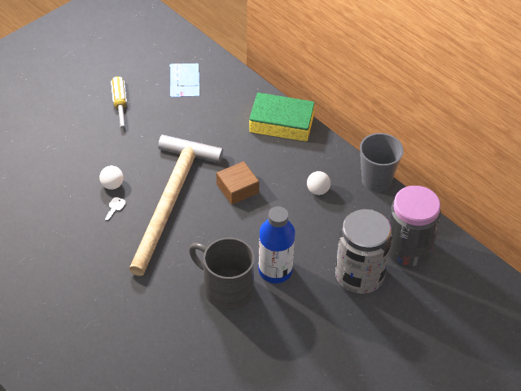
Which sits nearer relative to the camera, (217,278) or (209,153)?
(217,278)

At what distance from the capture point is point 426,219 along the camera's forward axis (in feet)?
5.398

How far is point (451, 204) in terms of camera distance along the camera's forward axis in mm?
2400

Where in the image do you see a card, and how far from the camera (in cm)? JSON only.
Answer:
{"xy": [184, 80], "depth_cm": 199.7}

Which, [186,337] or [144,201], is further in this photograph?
[144,201]

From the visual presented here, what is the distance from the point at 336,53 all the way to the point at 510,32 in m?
0.527

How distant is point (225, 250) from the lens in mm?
1681

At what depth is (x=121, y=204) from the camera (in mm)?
1801

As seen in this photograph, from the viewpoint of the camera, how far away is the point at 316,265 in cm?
173.3

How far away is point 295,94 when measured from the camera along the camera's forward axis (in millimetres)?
2640

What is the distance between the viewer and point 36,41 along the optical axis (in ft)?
6.746

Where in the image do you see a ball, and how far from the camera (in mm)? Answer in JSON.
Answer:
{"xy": [318, 182], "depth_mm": 1798}

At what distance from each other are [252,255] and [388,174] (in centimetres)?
30.0

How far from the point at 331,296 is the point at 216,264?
18.8 cm

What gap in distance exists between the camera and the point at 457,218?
241.2 cm

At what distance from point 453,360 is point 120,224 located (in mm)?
580

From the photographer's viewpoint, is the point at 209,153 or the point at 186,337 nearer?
the point at 186,337

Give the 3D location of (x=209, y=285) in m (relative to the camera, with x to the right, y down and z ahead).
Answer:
(-0.078, 0.138, 1.648)

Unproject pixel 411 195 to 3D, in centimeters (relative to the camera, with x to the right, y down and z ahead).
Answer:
(23.5, -0.1, 167.5)
